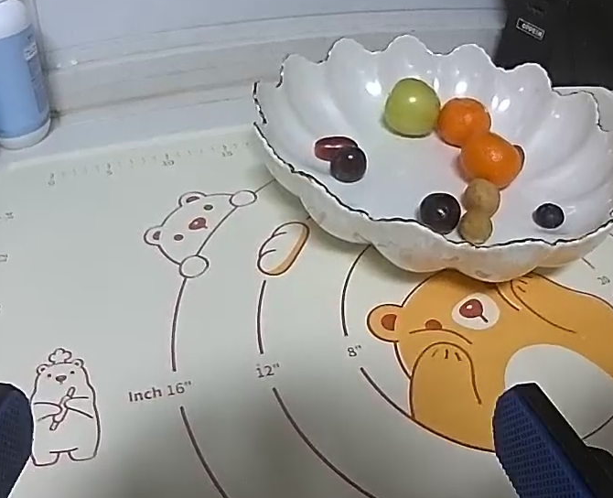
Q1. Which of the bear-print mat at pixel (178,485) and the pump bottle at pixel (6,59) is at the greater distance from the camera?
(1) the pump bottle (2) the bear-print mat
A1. (1)

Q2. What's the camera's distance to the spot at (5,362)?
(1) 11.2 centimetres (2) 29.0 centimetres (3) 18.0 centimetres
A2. (2)

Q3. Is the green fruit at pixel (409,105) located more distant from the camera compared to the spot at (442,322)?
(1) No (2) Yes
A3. (2)

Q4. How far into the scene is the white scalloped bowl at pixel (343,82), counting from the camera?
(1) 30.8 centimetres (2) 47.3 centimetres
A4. (2)

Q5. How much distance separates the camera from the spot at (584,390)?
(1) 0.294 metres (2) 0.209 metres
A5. (1)

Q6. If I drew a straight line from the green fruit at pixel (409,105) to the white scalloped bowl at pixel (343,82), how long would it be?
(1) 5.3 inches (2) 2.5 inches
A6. (2)

